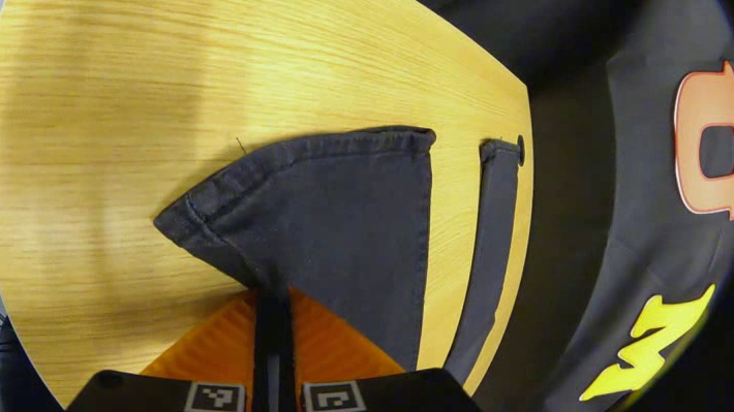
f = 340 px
Operator: Range to the light wooden table at pixel [154, 55]?
Robot: 0.091 m
Operator: Along the viewing direction, how far away is the dark jeans at pixel [331, 220]?
Robot: 0.168 m
Operator: Depth of the surface at [339, 93] from the viewer?
Robot: 0.171 m
Operator: How much extra depth does the surface at [367, 326] have over the surface at [327, 138]?
Robot: 0.044 m
Operator: How far away does the surface at [419, 170] sit from the point where this was shot?
Robot: 0.229 m
Operator: What depth would a depth sensor at the camera report for the surface at [361, 236]?
Robot: 0.188 m
Operator: If I'm looking through this camera, how far away is the surface at [40, 172]?
Robot: 0.066 m
